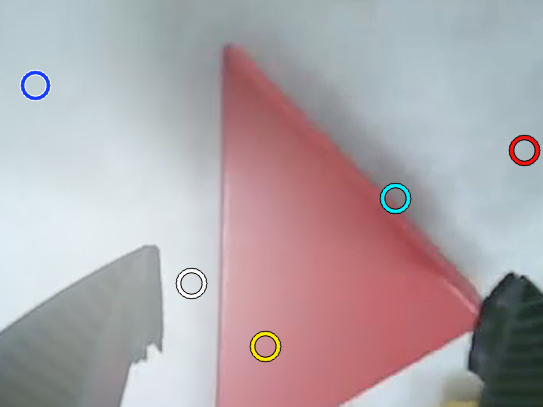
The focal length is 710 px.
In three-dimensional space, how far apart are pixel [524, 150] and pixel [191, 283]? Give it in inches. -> 3
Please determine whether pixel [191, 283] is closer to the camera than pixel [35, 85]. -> no
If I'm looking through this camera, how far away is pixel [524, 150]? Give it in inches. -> 6
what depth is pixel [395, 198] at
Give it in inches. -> 6
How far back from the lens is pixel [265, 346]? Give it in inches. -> 6
